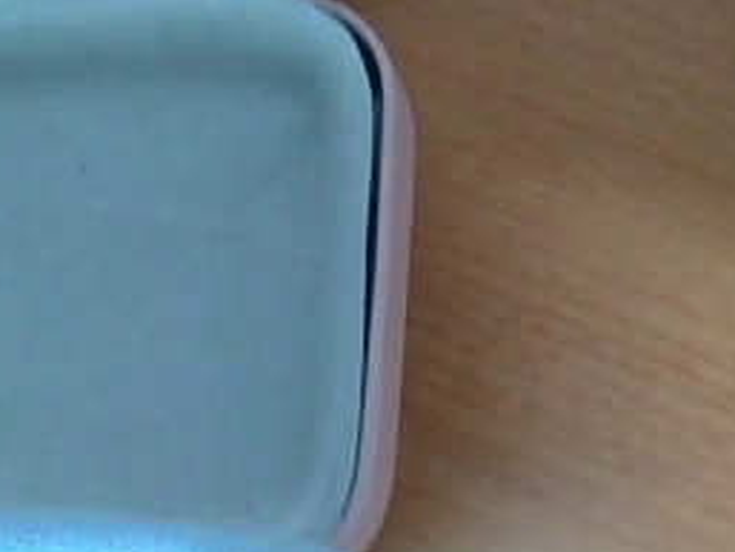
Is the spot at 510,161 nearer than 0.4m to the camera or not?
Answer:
yep
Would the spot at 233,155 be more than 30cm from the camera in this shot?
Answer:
nope
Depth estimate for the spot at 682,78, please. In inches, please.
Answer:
5.3in, roughly.
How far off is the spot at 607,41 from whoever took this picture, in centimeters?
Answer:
The spot at 607,41 sits about 13.6cm away.
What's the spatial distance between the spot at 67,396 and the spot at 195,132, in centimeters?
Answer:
My estimate is 3.7cm.
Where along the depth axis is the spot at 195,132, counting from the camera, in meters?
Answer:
About 0.138m.
